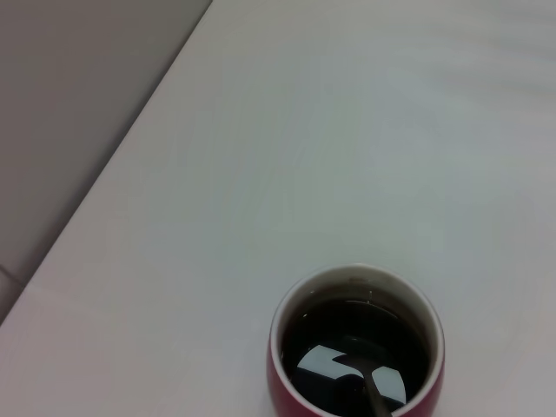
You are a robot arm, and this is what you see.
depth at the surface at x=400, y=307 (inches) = 11.0
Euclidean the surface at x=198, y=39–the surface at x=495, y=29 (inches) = 10.5
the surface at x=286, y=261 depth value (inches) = 14.5
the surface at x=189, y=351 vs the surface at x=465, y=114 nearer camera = surface at x=189, y=351
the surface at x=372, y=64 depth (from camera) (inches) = 18.2
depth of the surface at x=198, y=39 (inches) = 19.6
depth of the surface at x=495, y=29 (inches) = 18.6
